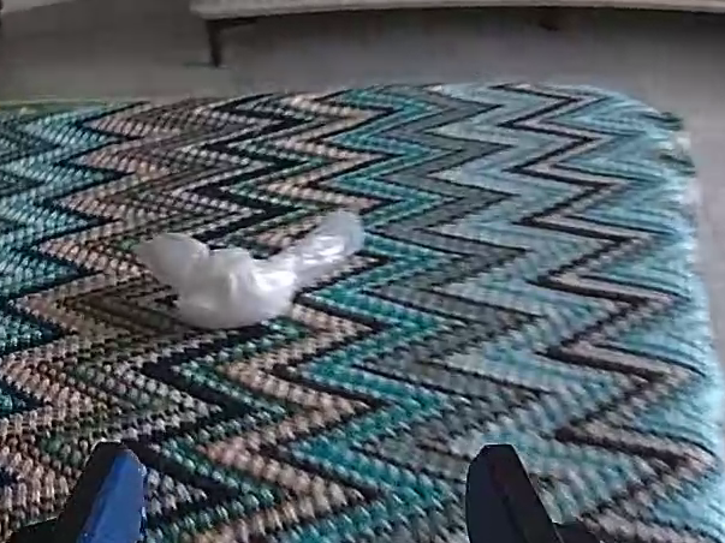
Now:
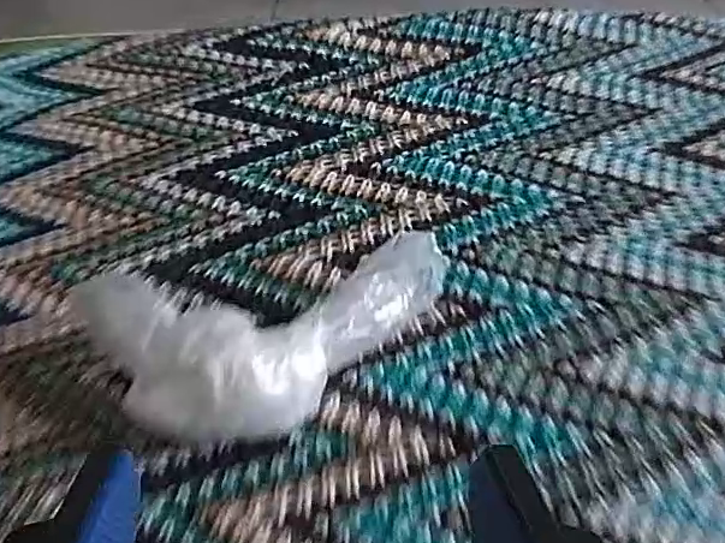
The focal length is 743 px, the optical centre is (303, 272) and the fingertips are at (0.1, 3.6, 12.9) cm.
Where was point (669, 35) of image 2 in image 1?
[528, 98]
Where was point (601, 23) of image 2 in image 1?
[480, 91]
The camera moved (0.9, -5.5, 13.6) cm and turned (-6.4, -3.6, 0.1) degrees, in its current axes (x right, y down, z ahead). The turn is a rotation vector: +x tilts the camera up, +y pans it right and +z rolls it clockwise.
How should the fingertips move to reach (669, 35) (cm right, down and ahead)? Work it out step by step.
Same point in image 1: (528, 98)
Lens distortion: too large to triangulate
Depth by eye ≈ 27.3 cm
Right of the camera ≈ 15.3 cm
Down from the camera ≈ -9.9 cm
From the fingertips = (right, down, depth) - fingertips = (15.3, -9.9, 27.3) - (0.1, 3.6, 12.9) = (15.2, -13.5, 14.4) cm
Is that point where the fingertips would close? no
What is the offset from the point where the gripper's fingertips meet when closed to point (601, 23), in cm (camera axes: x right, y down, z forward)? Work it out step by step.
Same point in image 1: (480, 91)
Lens distortion: too large to triangulate
Depth by eye ≈ 28.3 cm
Right of the camera ≈ 12.6 cm
Down from the camera ≈ -10.5 cm
From the fingertips = (right, down, depth) - fingertips = (12.6, -10.5, 28.3) - (0.1, 3.6, 12.9) = (12.5, -14.1, 15.4) cm
Is that point where the fingertips would close? no
